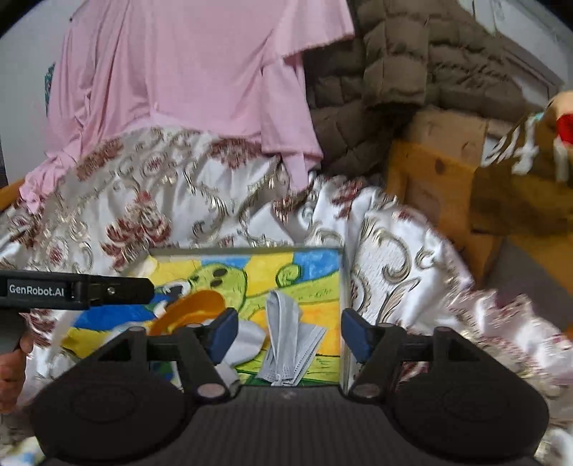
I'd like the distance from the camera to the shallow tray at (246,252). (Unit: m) 0.410
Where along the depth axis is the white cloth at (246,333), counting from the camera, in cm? 25.2
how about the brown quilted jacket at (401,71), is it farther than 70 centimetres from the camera no
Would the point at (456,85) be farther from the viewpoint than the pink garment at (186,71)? no
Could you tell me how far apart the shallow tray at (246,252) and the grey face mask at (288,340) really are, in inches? 8.1
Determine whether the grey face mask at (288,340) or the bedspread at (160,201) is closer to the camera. grey face mask
